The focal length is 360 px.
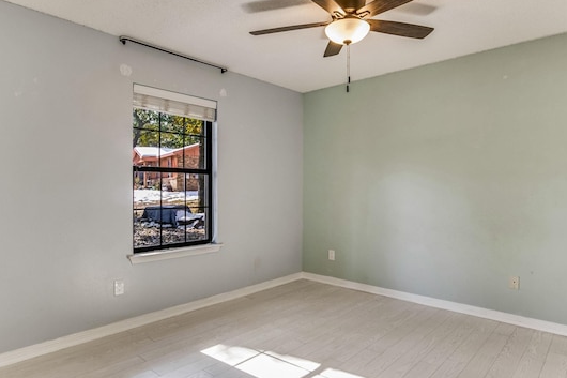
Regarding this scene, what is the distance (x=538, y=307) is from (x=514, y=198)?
0.92m

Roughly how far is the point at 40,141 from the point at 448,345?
3.29m

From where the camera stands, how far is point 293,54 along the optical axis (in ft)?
10.8

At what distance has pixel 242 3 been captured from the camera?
7.88 ft

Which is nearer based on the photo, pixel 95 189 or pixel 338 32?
pixel 338 32

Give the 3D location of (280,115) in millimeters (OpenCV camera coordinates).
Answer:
(-34, -890, 4328)

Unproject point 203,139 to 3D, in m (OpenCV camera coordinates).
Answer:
(-0.81, -0.50, 3.64)

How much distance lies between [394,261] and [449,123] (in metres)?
1.50

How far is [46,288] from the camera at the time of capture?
2512 mm

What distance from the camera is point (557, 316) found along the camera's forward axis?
284 centimetres

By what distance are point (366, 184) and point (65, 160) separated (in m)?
2.91

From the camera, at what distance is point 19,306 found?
240 centimetres

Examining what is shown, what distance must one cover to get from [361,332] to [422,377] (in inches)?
28.2

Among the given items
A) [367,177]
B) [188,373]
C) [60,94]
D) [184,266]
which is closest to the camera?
[188,373]

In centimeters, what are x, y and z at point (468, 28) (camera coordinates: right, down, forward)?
(142, -123, 277)

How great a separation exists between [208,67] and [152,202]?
4.68ft

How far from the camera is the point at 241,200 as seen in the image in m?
3.88

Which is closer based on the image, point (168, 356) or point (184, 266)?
point (168, 356)

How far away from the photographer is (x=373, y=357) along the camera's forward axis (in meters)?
2.43

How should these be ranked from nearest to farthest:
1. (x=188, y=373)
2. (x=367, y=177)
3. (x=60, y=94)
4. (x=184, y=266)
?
(x=188, y=373) → (x=60, y=94) → (x=184, y=266) → (x=367, y=177)

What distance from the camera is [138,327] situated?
295cm

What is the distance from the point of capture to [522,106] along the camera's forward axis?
3.04 metres

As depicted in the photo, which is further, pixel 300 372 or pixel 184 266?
pixel 184 266
